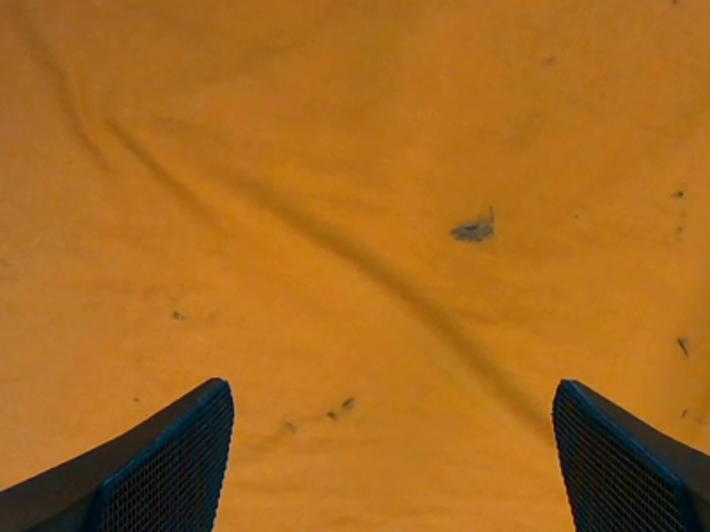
<question>The spot at pixel (551,307): more than 17 centimetres from the lens or not? (yes/no)</question>
<answer>Yes.</answer>
<question>Depth to the spot at pixel (664,405), please. (in centimeters) A rough figure will do.</question>
<answer>Approx. 38 centimetres.</answer>
<question>The spot at pixel (522,401) is how far from the camera in centimeters? A rough figure will do.</question>
<answer>Approx. 36 centimetres.</answer>
<question>Compute the depth of the spot at pixel (311,234) in camera coordinates. (in centimeters) A rough figure will do.</question>
<answer>Approx. 31 centimetres.</answer>
